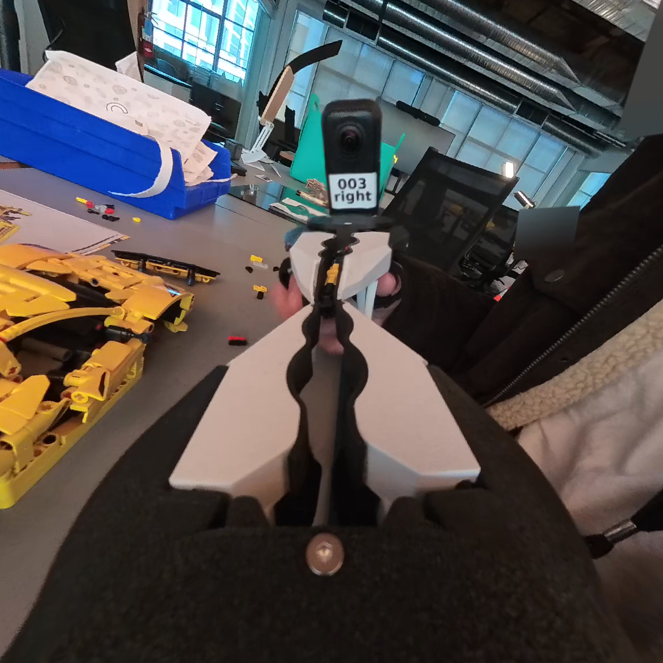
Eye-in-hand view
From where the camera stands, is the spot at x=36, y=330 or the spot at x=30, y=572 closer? The spot at x=30, y=572
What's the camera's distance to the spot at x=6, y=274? 6.7 in
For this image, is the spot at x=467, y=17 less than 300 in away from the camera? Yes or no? Yes
